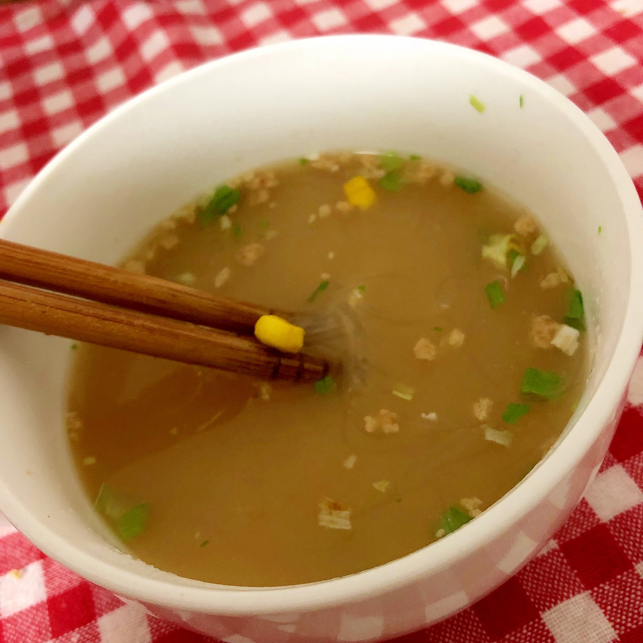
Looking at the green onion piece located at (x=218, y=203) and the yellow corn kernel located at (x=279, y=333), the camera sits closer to the yellow corn kernel.
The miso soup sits 6.6 in from the camera.
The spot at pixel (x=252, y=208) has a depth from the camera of 7.9 in.
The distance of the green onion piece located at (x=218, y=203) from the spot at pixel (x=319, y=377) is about 1.9 in.
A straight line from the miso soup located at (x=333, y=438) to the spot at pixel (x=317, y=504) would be 0.5 in long.
